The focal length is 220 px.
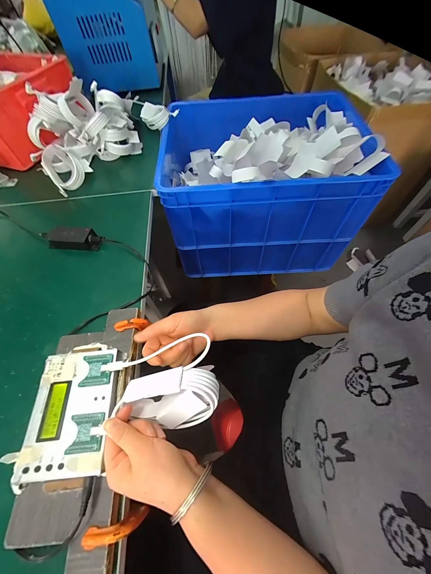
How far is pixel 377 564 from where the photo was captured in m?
0.169

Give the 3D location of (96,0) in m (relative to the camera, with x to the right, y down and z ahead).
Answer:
(-0.349, -0.842, 0.649)

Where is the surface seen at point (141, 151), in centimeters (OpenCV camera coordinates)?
(-21.4, -39.3, 64.3)

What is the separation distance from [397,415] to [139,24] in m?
1.134

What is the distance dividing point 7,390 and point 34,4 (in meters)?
1.806

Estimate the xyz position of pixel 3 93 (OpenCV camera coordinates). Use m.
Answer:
(-0.503, -0.461, 0.526)

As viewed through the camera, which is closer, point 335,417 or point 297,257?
point 335,417

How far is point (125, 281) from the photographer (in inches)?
16.64

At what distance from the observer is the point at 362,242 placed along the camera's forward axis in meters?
1.324

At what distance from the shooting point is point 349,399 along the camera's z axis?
0.239m

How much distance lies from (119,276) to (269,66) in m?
1.031

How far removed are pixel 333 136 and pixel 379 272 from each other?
45.4 centimetres

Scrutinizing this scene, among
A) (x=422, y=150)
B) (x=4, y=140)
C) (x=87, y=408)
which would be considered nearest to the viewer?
(x=87, y=408)

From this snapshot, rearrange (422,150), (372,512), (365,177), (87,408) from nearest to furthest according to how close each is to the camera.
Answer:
1. (372,512)
2. (87,408)
3. (365,177)
4. (422,150)

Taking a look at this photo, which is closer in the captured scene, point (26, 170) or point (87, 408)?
point (87, 408)

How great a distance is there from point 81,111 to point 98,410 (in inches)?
31.26

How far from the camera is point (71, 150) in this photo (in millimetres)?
571

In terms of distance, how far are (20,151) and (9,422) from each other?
0.659 m

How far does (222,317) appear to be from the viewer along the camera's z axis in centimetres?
36.1

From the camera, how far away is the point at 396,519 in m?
0.169

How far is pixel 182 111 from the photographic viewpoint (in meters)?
0.758

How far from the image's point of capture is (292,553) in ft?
0.768
